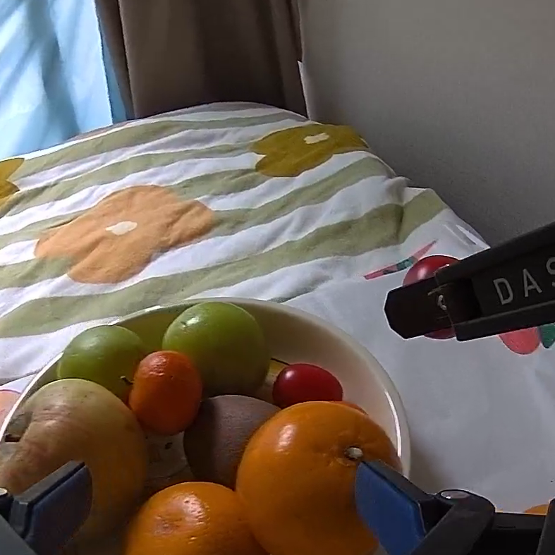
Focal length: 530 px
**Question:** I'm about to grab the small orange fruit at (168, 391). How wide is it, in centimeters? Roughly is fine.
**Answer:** 3 cm

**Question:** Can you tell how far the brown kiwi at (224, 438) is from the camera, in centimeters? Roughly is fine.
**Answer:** 22 cm

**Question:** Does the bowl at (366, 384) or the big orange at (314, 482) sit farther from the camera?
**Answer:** the bowl

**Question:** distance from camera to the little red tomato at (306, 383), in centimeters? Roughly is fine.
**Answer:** 26 cm

